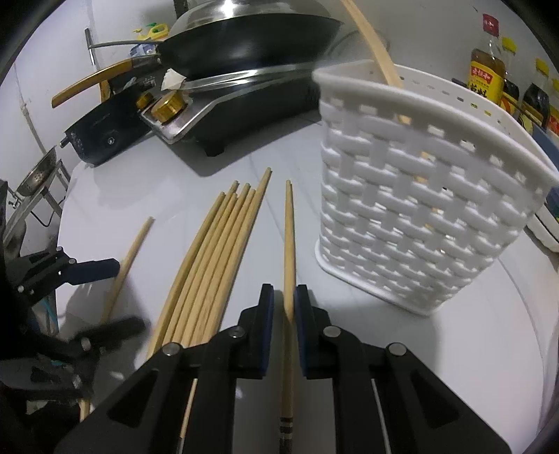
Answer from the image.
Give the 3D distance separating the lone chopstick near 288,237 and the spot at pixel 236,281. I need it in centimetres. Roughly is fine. about 5cm
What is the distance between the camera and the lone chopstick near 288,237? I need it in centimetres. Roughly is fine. about 16cm
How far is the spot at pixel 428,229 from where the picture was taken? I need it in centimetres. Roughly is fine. about 7cm
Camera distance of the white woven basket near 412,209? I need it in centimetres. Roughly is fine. about 7cm
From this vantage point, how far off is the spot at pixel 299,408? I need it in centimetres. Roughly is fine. about 9cm
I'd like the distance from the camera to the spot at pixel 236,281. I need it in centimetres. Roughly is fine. about 14cm
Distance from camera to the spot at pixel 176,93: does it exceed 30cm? no
